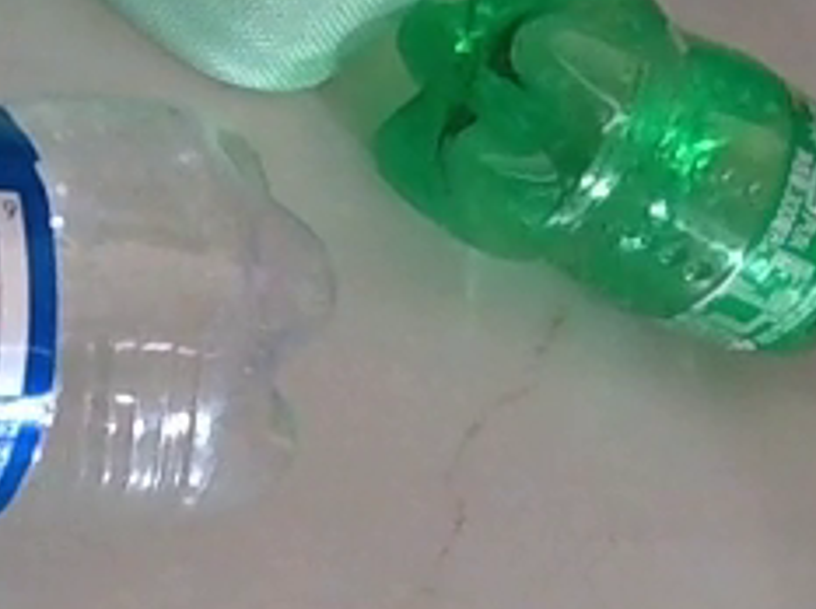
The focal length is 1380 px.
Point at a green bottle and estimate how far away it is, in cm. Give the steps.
Location: (600, 145)
Opposite edges: (606, 293), (754, 59)
Apparent span = √((754 − 606)² + (293 − 59)²) = 277 px
True span ≈ 5.6 cm
Distance = focal length × true span ÷ apparent span = 1380 × 5.6 ÷ 277 = 27.9 cm
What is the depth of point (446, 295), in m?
0.294
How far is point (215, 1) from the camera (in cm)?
25.2
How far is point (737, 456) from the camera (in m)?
0.338
